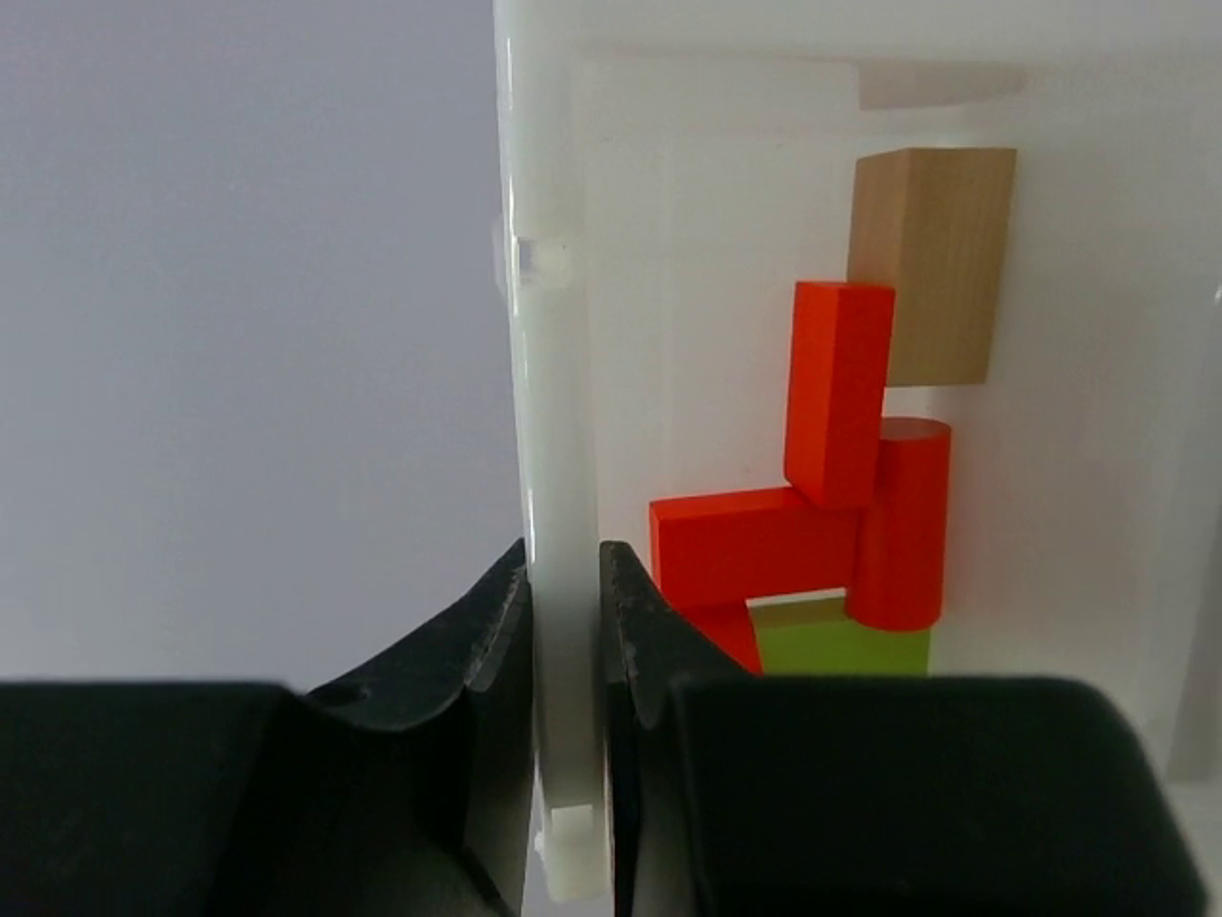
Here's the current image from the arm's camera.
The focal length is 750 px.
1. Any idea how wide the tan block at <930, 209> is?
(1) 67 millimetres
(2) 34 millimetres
2
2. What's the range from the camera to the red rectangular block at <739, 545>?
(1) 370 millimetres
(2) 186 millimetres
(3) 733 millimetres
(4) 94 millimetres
2
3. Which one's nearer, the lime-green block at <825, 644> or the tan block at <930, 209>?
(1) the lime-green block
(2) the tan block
2
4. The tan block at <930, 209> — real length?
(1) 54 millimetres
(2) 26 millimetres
1
